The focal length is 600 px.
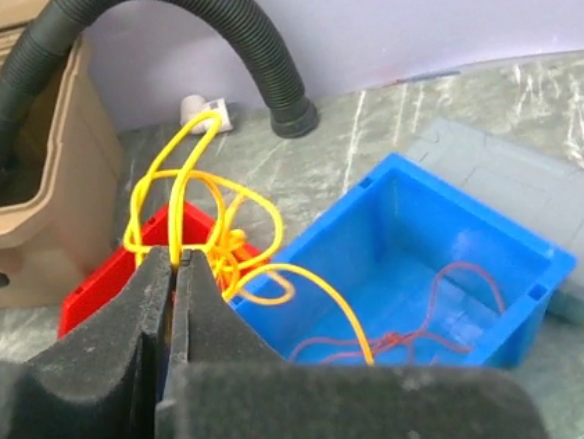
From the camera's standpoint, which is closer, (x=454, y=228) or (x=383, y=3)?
(x=454, y=228)

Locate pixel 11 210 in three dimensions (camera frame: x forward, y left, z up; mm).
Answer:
(436, 215, 6)

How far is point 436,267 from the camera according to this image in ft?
1.796

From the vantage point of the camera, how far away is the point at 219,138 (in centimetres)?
69.2

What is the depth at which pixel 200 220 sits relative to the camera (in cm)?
53.0

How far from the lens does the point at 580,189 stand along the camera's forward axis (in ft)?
1.727

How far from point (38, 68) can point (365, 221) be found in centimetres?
33.3

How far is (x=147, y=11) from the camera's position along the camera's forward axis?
60.0 cm

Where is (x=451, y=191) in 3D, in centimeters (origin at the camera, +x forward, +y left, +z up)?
(46.5, -11.5, 2.2)

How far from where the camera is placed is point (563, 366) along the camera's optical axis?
497 mm

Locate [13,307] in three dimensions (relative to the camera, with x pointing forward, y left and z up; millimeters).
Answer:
(585, 285, -91)

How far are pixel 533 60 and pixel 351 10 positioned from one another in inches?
8.23

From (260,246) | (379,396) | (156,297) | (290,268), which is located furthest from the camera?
(260,246)

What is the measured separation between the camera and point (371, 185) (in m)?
0.482

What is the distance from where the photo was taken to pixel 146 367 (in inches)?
3.06

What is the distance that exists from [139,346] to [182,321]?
12 millimetres

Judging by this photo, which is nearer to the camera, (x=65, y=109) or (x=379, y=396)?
(x=379, y=396)

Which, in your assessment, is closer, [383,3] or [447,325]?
[447,325]

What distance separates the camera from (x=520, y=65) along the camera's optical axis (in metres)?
0.683

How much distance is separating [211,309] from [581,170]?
0.507m

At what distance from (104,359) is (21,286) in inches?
20.59

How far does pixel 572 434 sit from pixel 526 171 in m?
0.207

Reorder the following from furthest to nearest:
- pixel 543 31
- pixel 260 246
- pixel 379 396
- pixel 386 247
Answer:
pixel 543 31 > pixel 260 246 > pixel 386 247 > pixel 379 396
